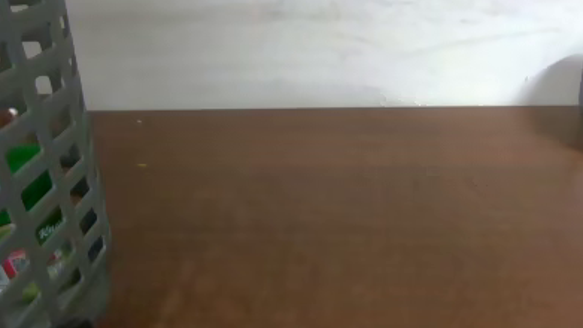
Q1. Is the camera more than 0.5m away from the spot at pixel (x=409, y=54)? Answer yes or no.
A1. Yes

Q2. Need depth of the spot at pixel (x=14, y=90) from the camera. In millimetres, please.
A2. About 246mm

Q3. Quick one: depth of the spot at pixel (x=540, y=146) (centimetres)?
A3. About 49.0cm

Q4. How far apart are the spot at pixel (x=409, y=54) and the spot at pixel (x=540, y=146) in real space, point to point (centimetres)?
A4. About 19.4cm

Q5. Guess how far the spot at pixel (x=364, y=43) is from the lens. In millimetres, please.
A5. About 595mm

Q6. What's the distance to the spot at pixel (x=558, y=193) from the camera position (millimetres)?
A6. About 415mm

